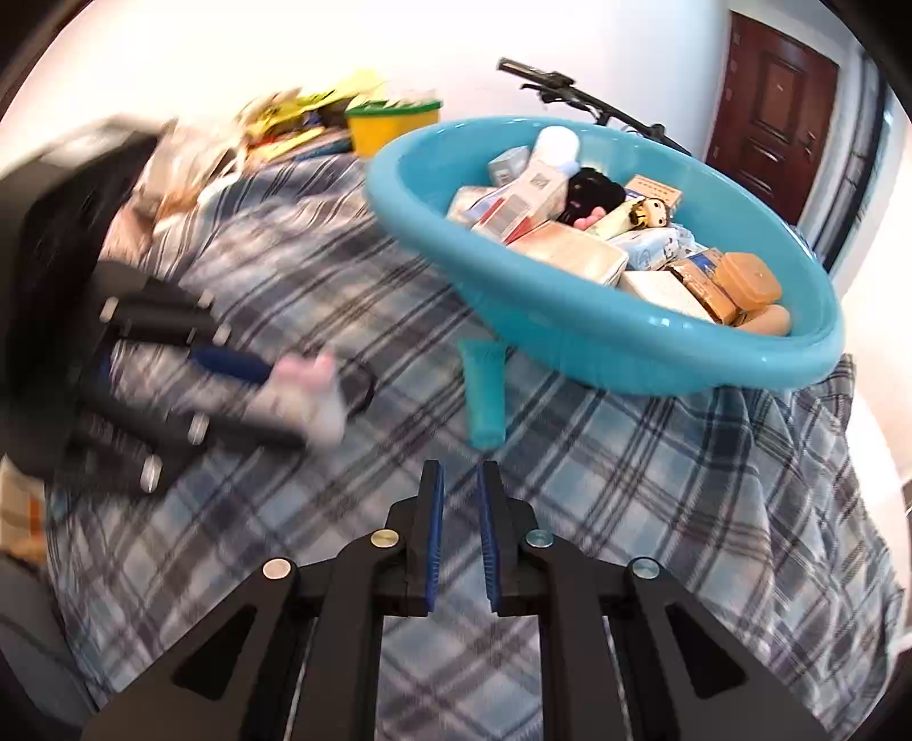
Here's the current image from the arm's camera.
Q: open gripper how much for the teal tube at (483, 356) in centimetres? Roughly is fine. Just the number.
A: 2
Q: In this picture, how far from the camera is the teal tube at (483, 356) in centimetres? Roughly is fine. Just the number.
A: 19
